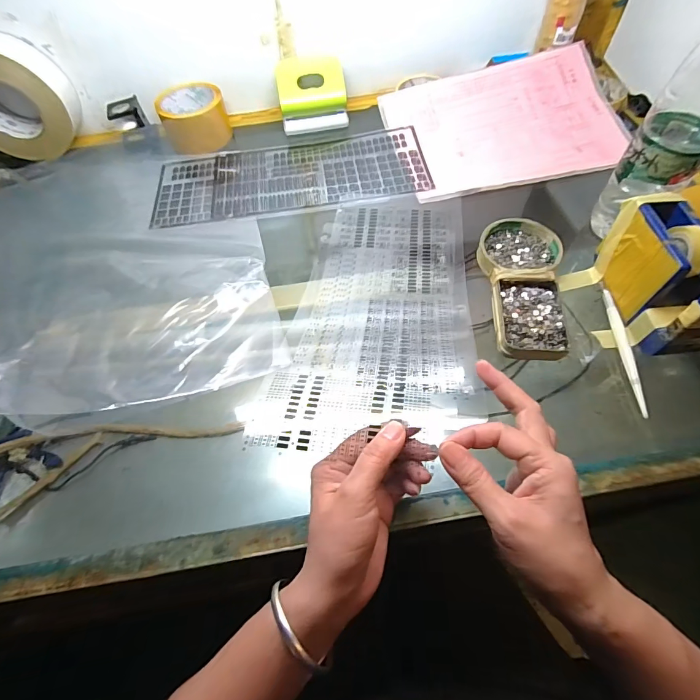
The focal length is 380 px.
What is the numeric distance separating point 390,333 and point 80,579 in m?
0.318

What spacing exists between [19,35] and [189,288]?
0.432m

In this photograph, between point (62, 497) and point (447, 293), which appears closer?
point (447, 293)

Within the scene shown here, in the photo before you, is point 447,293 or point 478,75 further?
point 478,75

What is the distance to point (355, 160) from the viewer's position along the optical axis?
1.792 feet

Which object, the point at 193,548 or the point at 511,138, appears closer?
the point at 193,548

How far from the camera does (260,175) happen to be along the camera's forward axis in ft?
1.764

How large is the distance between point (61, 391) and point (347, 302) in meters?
0.277

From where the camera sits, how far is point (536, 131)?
55.1 centimetres

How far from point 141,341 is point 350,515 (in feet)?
0.958

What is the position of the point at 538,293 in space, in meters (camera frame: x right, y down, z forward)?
(0.195, -0.059, 0.398)

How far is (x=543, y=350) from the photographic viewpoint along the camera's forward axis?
358 millimetres

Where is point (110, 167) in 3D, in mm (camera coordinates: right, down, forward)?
(-370, -282, 594)

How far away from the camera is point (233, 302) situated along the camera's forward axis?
1.362 feet

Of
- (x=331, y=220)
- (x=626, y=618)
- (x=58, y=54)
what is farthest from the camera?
(x=58, y=54)

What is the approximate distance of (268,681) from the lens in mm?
243

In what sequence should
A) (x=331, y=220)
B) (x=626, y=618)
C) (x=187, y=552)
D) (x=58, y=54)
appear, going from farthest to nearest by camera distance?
(x=58, y=54), (x=331, y=220), (x=187, y=552), (x=626, y=618)

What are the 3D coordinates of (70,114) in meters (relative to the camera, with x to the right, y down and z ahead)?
(-0.417, -0.352, 0.575)

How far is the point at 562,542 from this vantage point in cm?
21.6

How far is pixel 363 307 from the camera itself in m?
0.395

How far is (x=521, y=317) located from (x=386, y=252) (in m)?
0.165

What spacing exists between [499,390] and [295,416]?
0.156m

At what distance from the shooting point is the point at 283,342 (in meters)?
0.380
